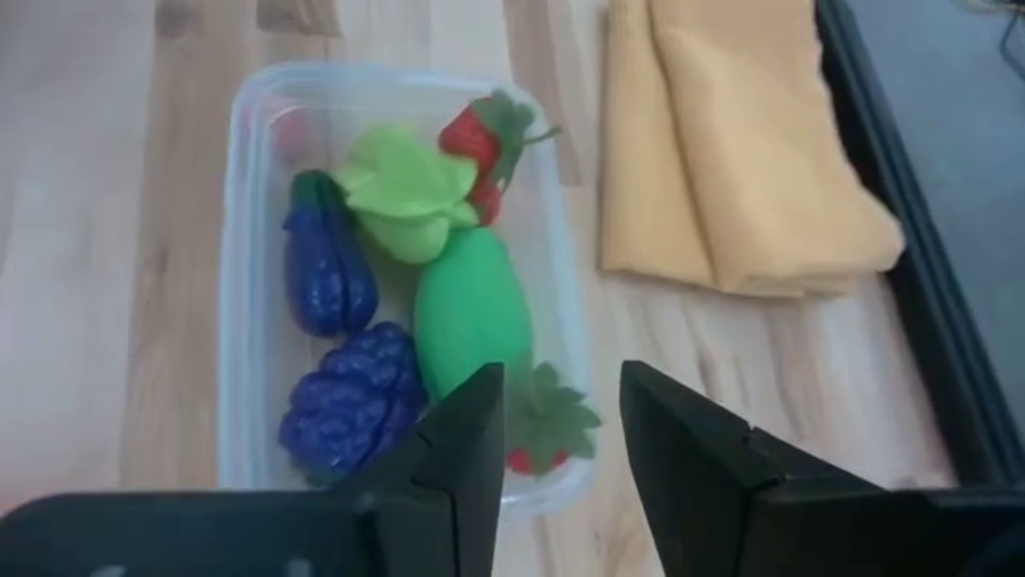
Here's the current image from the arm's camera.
Please state how far the produce seen at (x=329, y=279) has to travel left/right, up/down and forward/back, in directions relative to the camera, to get to the green fruit seen at (x=471, y=314).
right: 52 mm, down: 13 mm, forward: 2 mm

Compared with 50 mm, is the produce wider? Yes or no?
no

